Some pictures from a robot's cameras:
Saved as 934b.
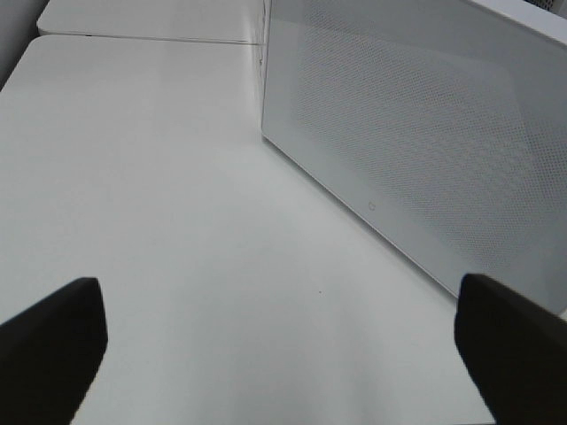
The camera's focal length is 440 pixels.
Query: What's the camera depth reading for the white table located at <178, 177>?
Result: 50.0 cm
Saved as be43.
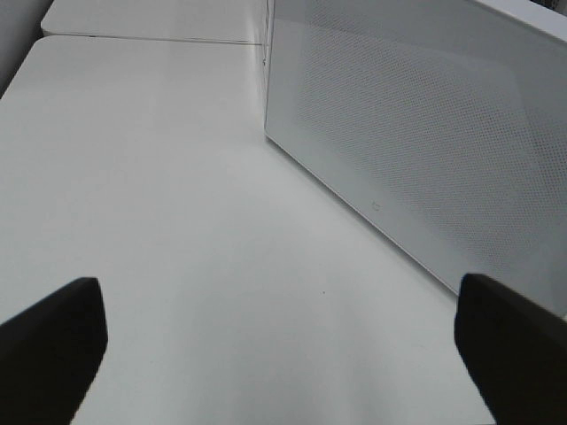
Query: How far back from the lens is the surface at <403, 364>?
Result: 37.6 cm
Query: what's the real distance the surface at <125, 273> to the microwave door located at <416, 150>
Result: 28.8 cm
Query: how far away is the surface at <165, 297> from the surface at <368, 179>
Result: 22.3 cm
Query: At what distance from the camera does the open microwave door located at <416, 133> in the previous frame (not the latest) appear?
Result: 35.4 cm
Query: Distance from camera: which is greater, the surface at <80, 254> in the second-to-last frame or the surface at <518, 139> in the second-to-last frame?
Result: The surface at <80, 254> in the second-to-last frame
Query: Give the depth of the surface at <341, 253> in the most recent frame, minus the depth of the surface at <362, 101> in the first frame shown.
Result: 6.1 cm
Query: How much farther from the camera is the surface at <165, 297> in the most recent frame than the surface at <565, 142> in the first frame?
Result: 13.5 cm
